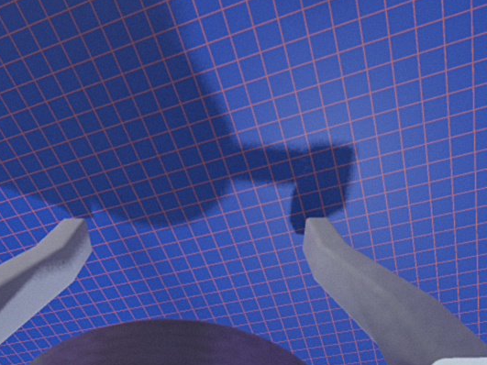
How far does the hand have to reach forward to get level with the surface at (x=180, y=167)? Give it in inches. Something like 0.6 inches.
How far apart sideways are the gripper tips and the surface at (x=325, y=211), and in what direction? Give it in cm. Probably 5.8 centimetres to the right.
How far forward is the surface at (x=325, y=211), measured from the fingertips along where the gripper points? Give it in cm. Approx. 0.8 centimetres.
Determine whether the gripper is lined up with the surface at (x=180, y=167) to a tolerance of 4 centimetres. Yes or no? yes
